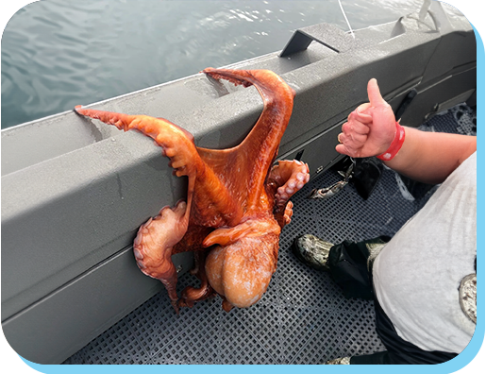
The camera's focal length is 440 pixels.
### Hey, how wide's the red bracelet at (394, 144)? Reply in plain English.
The width across the red bracelet at (394, 144) works out to 20 millimeters.

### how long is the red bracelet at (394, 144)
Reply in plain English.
Measured along its longest side, the red bracelet at (394, 144) is about 77 millimeters.

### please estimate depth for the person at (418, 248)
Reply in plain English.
The person at (418, 248) appears at a camera distance of 890 millimeters.

